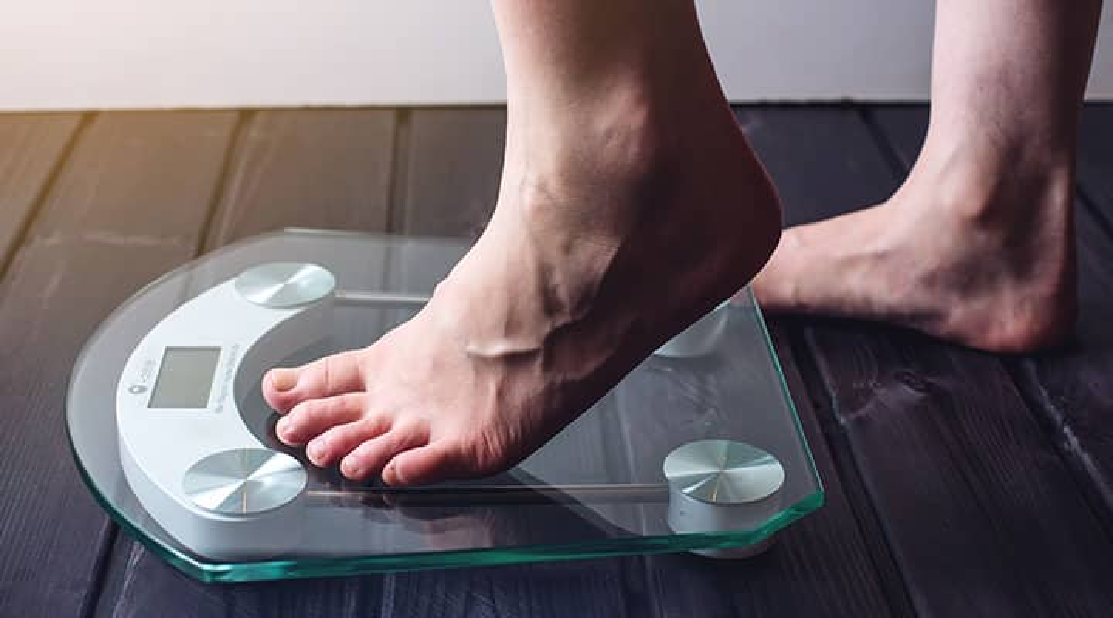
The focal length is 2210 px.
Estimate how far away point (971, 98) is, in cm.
100.8
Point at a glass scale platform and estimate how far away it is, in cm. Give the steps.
Pixel: (320, 521)
Endpoints: (67, 397), (815, 471)
Span in the image = sqrt((815 - 67)^2 + (471 - 397)^2) = 752 px
Real span ≈ 31.0 cm
Distance from the camera = focal length * real span / span in the image = 2210 * 31.0 / 752 = 91.1 cm
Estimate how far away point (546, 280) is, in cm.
87.9
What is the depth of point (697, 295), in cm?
90.1
